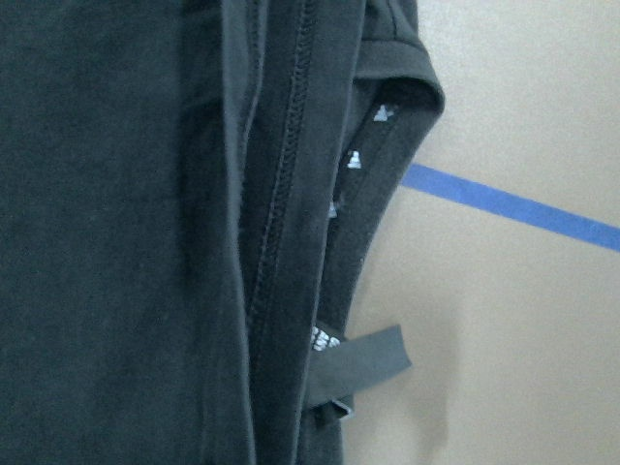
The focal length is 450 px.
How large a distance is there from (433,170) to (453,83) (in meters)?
0.037

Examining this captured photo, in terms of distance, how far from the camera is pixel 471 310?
0.172 metres

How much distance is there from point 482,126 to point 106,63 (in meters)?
0.140

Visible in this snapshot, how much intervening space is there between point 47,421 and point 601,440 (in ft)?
0.666

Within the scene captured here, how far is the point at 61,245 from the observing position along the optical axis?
0.450 feet

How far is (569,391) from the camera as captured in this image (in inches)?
7.03

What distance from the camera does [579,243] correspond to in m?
0.185

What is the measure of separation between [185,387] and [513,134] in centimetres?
15.7

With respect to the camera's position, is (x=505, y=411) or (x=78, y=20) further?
(x=505, y=411)

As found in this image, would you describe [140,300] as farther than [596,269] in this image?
No

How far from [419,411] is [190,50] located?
0.150 m

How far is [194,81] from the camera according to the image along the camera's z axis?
14.8cm

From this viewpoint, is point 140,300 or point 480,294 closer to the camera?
point 140,300

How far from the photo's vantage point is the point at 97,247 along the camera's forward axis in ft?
0.456

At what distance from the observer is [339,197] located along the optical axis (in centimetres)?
16.1

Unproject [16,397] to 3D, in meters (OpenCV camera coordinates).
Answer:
(-0.087, 0.049, 0.132)

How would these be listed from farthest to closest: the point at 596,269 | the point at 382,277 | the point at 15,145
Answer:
the point at 596,269 → the point at 382,277 → the point at 15,145

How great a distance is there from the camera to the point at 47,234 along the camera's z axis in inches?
5.39

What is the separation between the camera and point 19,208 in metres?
0.136

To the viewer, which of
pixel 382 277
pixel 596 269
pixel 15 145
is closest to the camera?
pixel 15 145

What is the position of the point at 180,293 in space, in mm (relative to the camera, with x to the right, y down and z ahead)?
(-42, 20, 143)

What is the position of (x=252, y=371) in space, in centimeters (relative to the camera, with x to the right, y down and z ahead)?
(-1.9, 4.5, 14.4)

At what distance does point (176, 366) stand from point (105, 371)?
0.069 feet
